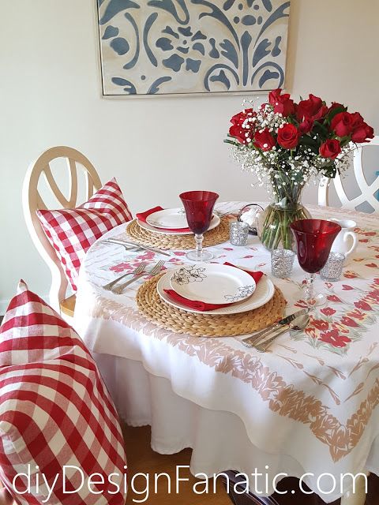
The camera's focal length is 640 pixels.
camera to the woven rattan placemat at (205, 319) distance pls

approximately 153.5 centimetres

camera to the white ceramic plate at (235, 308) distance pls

approximately 155.7 centimetres

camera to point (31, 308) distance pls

approximately 144.6 centimetres

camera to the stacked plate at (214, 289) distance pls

approximately 164.2 centimetres

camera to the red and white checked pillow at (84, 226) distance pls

approximately 217.3 centimetres

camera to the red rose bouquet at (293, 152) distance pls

approximately 175.2 centimetres

